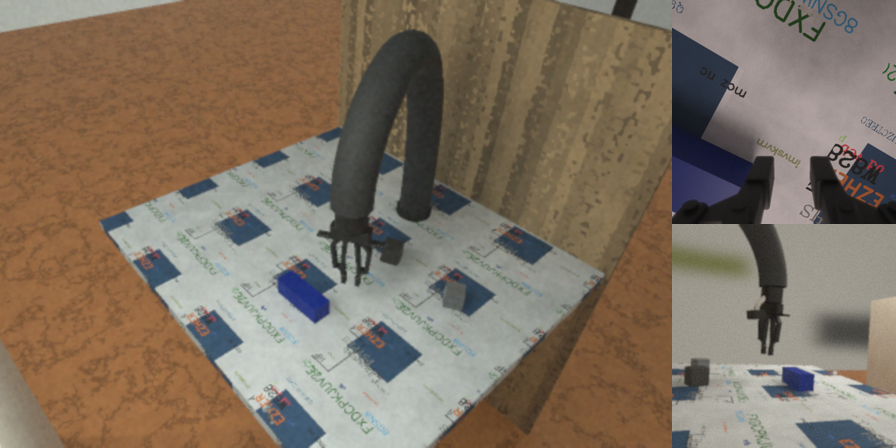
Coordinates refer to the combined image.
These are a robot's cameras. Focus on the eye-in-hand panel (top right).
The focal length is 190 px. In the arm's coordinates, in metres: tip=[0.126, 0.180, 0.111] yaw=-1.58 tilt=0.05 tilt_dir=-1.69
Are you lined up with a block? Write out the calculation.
Block: at (684, 166)
Going straight down, the gripper lands at: (788, 130)
Gap right in the image ≈ -0.073 m
Gap up in the image ≈ -0.013 m
Image right, in the arm's axes = (cos(yaw), sin(yaw)) = (cos(-1.58), sin(-1.58)) = (-0.009, -1.000)
Image up, in the arm's axes = (-sin(yaw), cos(yaw)) = (1.000, -0.009)
Move = gap right × image right + gap up × image up = -0.073 × (-0.009, -1.000) + (-0.013) × (1.000, -0.009) = (-0.012, 0.073) m
New position = tip + move = (0.126, 0.180) + (-0.012, 0.073) = (0.114, 0.253) m
Length of the move = √((-0.012)² + 0.073²) = 0.074 m
Lined up (within 0.02 m)? 0.074 ≥ 0.02, so no
